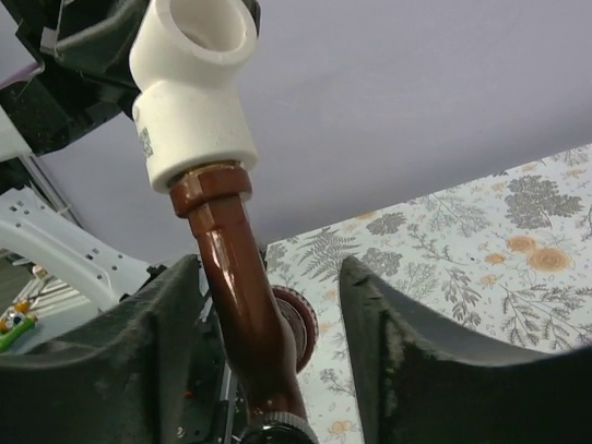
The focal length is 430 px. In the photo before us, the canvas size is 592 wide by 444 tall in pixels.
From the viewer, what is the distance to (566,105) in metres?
0.695

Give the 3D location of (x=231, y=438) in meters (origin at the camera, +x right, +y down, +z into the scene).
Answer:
(-0.070, 0.233, 0.459)

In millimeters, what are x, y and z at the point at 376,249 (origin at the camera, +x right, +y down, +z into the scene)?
(116, 40, 630)

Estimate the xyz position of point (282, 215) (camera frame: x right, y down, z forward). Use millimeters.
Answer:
(-26, -12, 794)

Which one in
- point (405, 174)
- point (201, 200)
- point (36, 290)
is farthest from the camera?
point (36, 290)

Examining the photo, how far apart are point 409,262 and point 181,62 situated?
0.501m

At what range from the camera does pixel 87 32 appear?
160 mm

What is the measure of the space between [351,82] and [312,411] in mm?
478

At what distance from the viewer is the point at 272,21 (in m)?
0.623

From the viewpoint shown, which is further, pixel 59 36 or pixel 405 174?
pixel 405 174

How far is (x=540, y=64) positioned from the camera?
0.662m

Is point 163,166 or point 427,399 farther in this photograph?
point 163,166

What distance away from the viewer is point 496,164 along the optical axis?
0.744 metres

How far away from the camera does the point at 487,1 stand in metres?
0.616

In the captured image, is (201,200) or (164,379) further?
(201,200)

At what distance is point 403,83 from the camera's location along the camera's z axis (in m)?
0.673

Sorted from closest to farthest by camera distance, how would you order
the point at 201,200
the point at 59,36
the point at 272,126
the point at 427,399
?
the point at 427,399
the point at 201,200
the point at 59,36
the point at 272,126

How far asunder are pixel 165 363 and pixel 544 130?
0.777 meters

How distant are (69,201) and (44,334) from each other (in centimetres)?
24.9

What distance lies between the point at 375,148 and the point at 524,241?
0.929ft

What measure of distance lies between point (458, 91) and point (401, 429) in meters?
0.688

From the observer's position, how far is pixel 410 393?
78mm

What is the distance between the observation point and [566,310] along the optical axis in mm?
439
